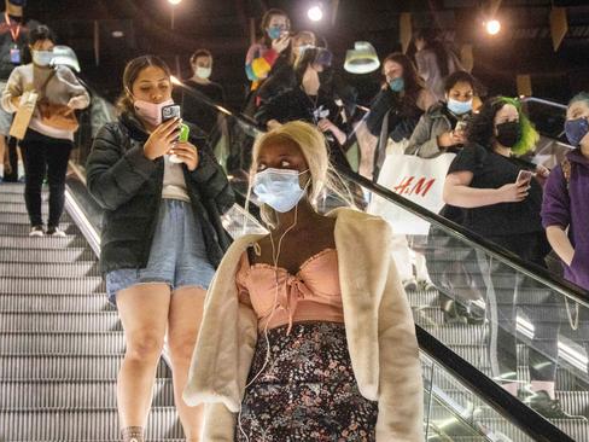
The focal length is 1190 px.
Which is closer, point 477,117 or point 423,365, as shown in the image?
point 423,365

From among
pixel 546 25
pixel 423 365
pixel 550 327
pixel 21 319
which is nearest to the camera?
pixel 423 365

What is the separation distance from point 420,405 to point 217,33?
16.8 meters

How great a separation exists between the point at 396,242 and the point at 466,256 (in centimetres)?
85

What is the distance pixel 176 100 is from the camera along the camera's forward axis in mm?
10307

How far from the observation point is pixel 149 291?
472 centimetres

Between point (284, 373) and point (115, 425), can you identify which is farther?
point (115, 425)

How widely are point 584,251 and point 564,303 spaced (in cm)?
39

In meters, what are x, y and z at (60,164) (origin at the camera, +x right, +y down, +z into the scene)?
(-1.66, -0.40, 8.47)

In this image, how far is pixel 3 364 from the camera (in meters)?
6.30

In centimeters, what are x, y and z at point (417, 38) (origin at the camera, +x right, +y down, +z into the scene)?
(102, -153, 995)

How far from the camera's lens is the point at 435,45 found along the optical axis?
9716mm

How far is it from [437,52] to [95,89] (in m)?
3.15

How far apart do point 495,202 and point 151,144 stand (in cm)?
252

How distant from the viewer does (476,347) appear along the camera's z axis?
6304mm

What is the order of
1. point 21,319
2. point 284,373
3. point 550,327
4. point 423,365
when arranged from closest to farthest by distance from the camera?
point 284,373, point 423,365, point 550,327, point 21,319

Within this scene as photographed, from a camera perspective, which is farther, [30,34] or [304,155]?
[30,34]

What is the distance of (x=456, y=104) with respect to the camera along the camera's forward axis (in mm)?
7916

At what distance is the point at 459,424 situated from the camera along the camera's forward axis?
4.62 meters

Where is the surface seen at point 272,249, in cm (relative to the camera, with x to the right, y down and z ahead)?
(-7, 9, 367)

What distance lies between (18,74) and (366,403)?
5.96m

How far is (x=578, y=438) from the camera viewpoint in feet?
17.5

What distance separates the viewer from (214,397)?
338 centimetres
